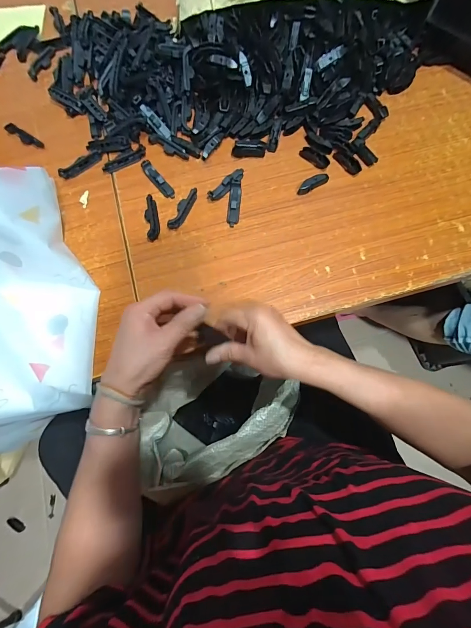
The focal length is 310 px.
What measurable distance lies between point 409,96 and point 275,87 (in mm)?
234

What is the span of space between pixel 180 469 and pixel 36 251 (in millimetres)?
365

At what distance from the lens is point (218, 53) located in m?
0.507

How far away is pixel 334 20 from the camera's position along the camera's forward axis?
1.616 feet

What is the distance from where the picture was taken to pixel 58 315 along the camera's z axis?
0.438 m

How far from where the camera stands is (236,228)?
0.476m

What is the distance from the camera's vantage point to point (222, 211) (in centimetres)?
48.4

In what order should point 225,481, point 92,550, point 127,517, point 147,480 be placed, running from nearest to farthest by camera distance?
point 92,550, point 127,517, point 225,481, point 147,480

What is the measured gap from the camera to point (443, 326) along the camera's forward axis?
0.703m

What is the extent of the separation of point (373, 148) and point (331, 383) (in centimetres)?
41.5

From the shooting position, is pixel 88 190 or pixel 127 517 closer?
pixel 127 517

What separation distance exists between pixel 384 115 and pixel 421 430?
498mm

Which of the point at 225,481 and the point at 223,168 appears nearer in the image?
the point at 225,481

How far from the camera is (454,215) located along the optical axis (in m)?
0.472

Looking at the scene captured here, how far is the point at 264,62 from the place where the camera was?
1.667 ft

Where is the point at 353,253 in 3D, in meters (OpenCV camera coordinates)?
(0.175, -0.090, 0.460)

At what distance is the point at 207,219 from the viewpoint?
0.482 metres

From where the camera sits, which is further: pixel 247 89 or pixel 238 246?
pixel 247 89

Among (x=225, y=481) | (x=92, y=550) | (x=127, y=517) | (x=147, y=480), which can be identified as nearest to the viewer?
(x=92, y=550)

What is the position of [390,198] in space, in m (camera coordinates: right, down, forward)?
(0.241, -0.180, 0.484)

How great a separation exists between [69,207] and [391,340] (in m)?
0.953

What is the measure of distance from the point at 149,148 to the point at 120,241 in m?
0.170

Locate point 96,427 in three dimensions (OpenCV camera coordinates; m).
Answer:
(-0.134, 0.110, 0.299)
